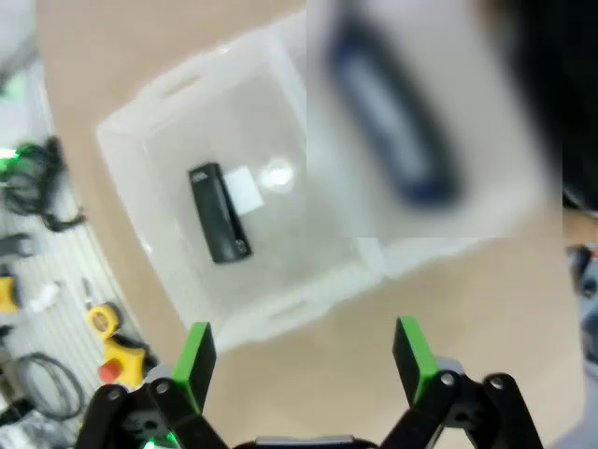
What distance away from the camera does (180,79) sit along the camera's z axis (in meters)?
0.319

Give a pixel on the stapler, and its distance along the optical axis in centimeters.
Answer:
(220,224), 35.8 centimeters

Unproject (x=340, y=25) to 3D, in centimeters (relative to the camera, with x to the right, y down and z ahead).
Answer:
(5.0, -25.3, 36.2)

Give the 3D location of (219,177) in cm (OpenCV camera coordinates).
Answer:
(-9.2, -6.2, 37.6)

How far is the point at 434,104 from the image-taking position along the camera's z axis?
367 mm

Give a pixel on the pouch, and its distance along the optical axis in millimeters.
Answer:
(396, 121), 374 millimeters

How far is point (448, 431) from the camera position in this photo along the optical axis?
0.426 m

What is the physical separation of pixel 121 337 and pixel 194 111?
455 millimetres

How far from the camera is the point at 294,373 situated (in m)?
0.425

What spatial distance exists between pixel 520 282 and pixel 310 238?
0.965ft

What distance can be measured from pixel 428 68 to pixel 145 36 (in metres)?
0.375

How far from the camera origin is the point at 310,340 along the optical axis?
0.418 metres

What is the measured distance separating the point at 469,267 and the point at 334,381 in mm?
230

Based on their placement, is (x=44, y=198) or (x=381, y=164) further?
(x=44, y=198)

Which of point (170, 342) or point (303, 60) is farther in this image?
point (170, 342)

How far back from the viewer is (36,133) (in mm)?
535

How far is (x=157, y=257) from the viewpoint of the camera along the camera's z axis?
34.8 centimetres

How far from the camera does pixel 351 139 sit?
382mm

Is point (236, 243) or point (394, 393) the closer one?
point (236, 243)
